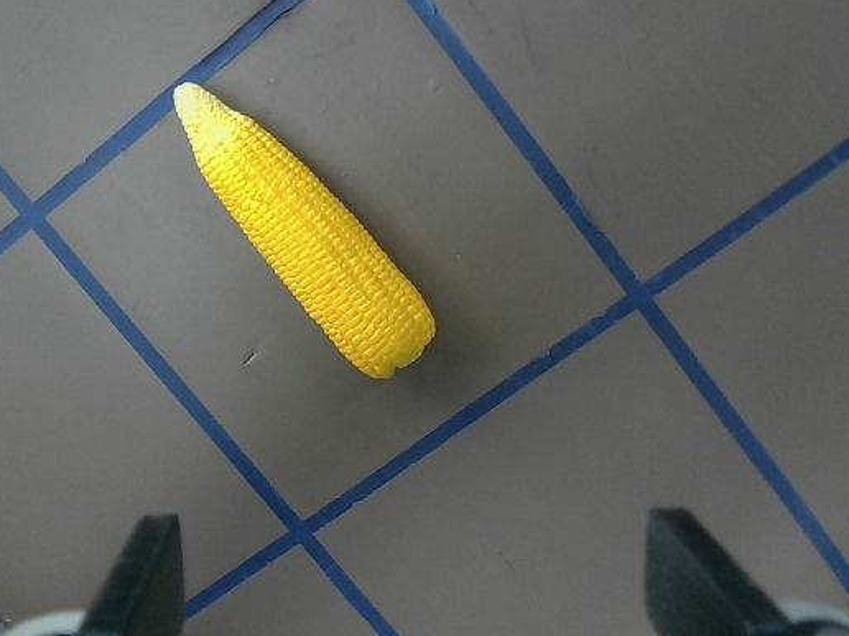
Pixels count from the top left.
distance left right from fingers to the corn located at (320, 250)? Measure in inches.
1.0 in left, more or less.
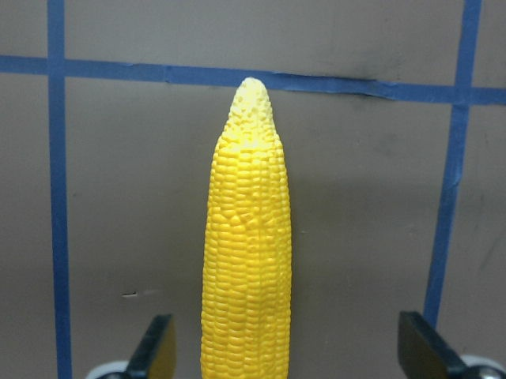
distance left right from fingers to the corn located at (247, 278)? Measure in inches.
0.7 in left, more or less.
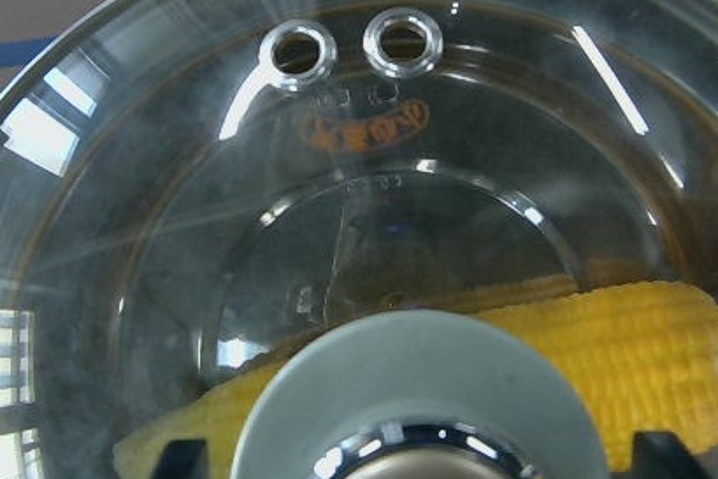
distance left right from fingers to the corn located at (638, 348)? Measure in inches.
2.5 in right, more or less.
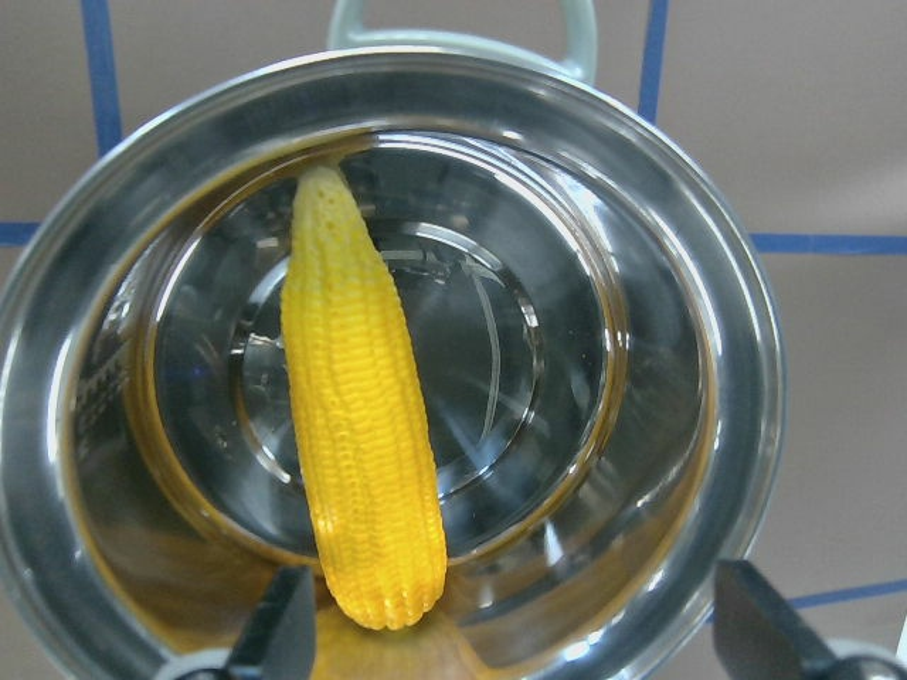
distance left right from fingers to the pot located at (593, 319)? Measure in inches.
1.7 in right, more or less.
